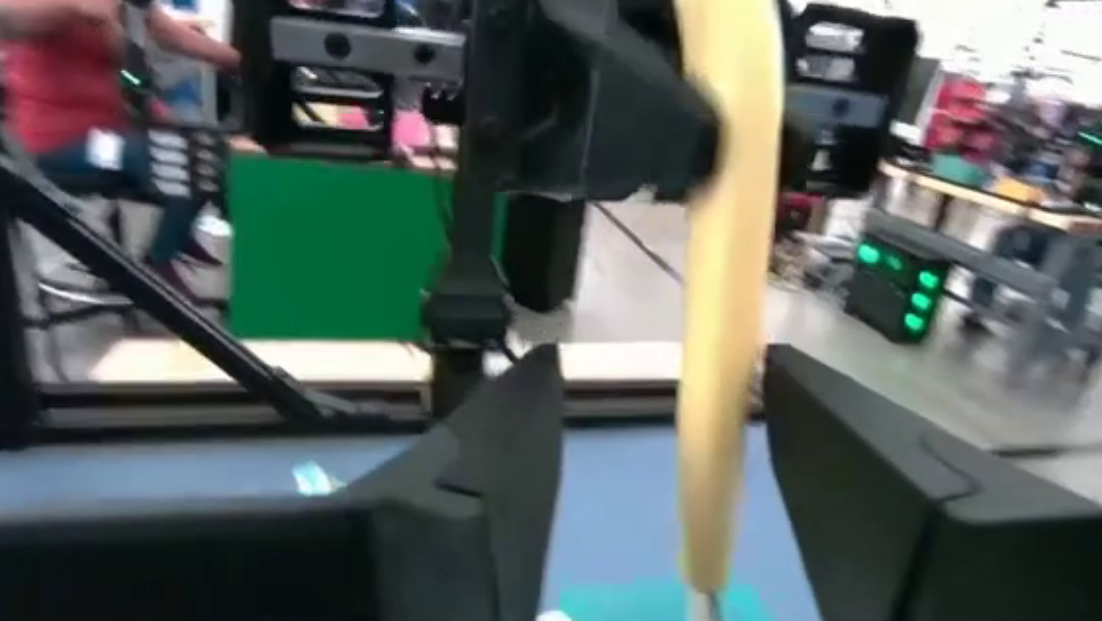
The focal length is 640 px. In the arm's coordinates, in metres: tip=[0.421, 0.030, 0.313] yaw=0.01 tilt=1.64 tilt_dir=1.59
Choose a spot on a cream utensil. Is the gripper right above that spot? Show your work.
Cream utensil: at (731, 259)
Going straight down, the gripper lands at: (660, 380)
Error right in the picture ≈ 0.008 m
Error up in the picture ≈ -0.001 m
Picture right, in the arm's axes = (cos(yaw), sin(yaw)) = (cos(0.01), sin(0.01)) = (1.000, 0.010)
Picture up, in the arm's axes = (-sin(yaw), cos(yaw)) = (-0.010, 1.000)
Move = error right * picture right + error up * picture up = 0.008 * (1.000, 0.010) + (-0.001) * (-0.010, 1.000) = (0.008, -0.001) m
New position = tip + move = (0.421, 0.030) + (0.008, -0.001) = (0.429, 0.029) m
Length of the move = sqrt(0.008^2 + (-0.001)^2) = 0.008 m
Lined up (within 0.02 m)? 0.008 < 0.02, so yes
